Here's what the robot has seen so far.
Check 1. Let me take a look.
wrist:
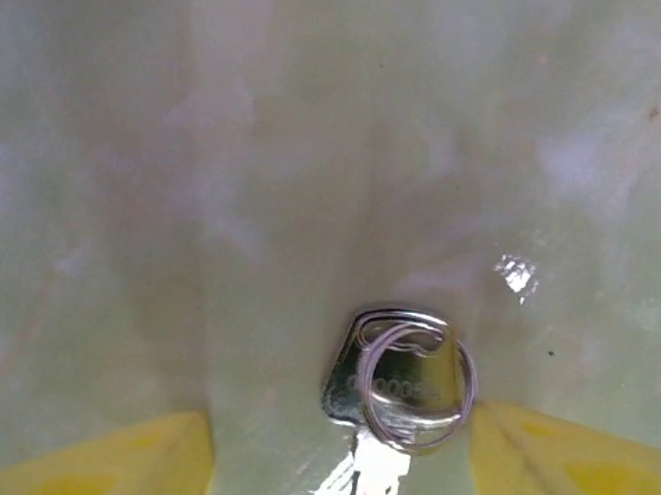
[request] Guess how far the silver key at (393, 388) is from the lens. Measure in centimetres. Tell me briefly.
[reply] It's 9.4 centimeters away.
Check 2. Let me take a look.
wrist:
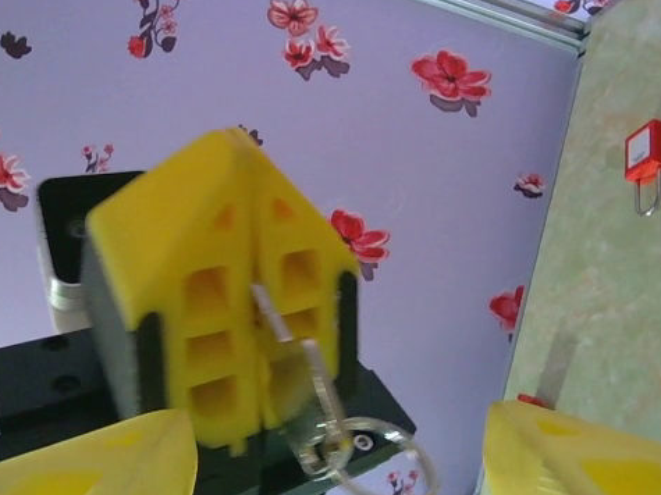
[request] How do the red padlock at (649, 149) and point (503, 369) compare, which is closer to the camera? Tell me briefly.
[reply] Pretty sure it's the red padlock at (649, 149).
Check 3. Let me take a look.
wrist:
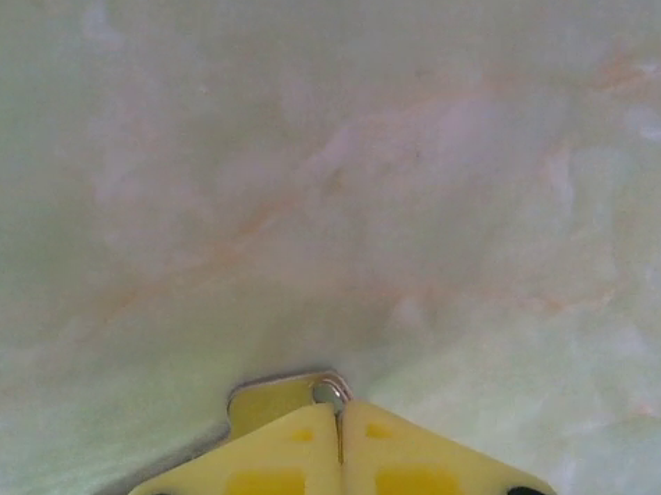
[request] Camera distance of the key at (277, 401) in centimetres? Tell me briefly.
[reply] About 9.9 centimeters.
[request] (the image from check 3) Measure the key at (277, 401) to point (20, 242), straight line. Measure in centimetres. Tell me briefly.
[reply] I get 5.0 centimeters.
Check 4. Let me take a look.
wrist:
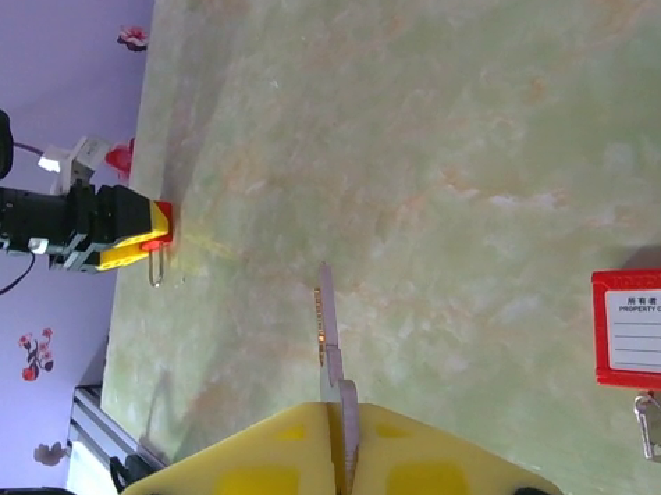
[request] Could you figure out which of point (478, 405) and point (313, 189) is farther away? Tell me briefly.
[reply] It would be point (313, 189).
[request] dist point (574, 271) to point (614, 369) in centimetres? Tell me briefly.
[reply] 5.1 centimeters
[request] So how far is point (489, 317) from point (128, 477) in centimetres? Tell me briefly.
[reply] Close to 43.0 centimeters.
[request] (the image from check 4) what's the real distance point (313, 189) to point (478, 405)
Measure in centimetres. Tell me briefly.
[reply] My estimate is 19.1 centimeters.
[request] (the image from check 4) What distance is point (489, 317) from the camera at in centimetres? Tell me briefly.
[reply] About 27.9 centimeters.
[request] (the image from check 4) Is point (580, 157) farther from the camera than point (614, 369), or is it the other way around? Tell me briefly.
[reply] Point (580, 157) sits farther back.
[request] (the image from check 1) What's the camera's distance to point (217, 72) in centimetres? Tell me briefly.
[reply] Point (217, 72) sits about 8.1 centimeters away.
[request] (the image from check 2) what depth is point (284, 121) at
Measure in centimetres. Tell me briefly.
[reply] I'd say 73.7 centimeters.
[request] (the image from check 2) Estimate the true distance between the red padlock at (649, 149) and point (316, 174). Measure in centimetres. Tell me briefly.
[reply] Looks like 40.3 centimeters.
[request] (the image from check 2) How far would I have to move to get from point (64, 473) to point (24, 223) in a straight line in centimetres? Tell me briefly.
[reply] Looks like 72.0 centimeters.
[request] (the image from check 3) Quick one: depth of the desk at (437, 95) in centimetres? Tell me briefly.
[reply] Close to 9.4 centimeters.
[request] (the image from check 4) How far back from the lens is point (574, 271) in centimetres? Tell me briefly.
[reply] 24.7 centimeters, roughly.
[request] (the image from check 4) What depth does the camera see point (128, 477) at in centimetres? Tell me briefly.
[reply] It's about 54.3 centimeters away.
